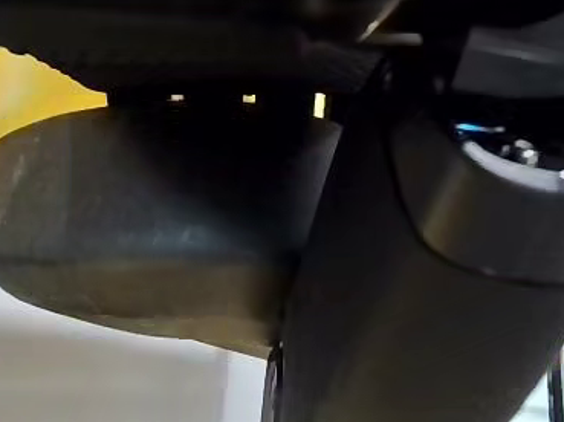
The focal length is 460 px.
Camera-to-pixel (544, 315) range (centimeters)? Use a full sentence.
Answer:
The distance between the lens and pixel (544, 315) is 7.1 cm.
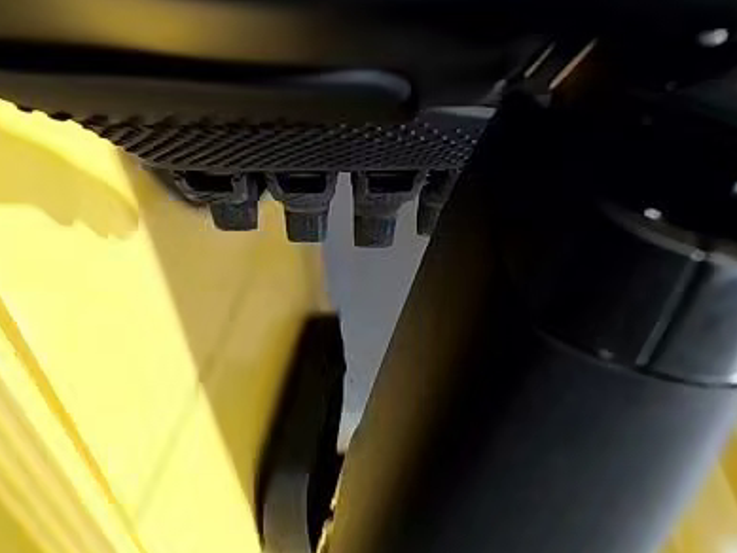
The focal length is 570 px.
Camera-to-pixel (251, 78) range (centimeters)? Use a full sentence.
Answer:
The distance between the lens and pixel (251, 78) is 6.3 cm.
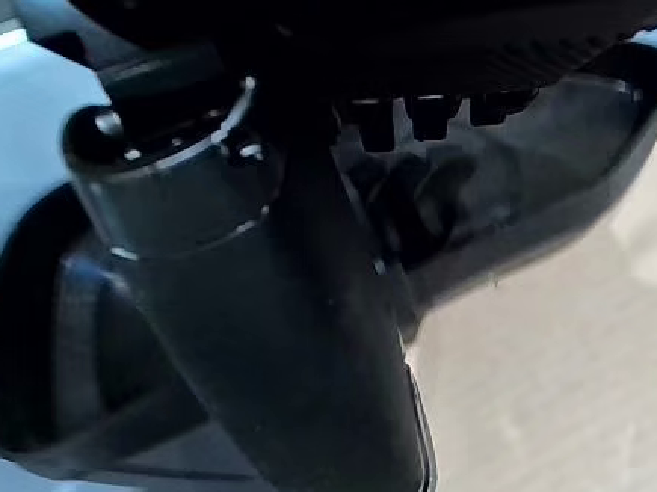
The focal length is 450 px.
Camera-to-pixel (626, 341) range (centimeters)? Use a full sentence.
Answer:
The distance between the lens and pixel (626, 341) is 14.5 cm.
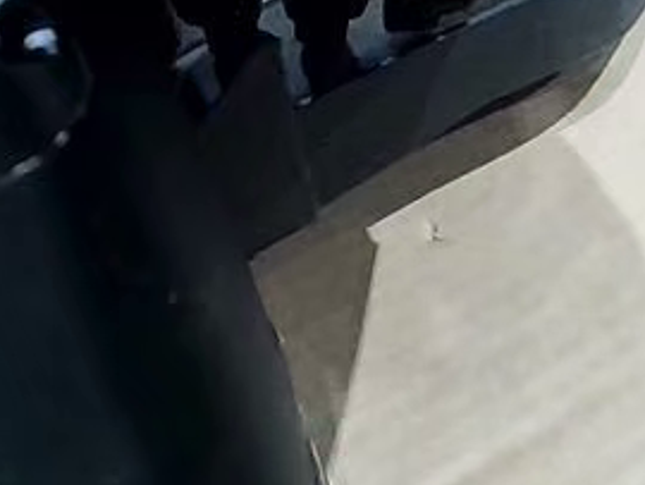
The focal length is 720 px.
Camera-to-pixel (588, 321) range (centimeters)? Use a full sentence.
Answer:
The distance between the lens and pixel (588, 321) is 13.3 cm.
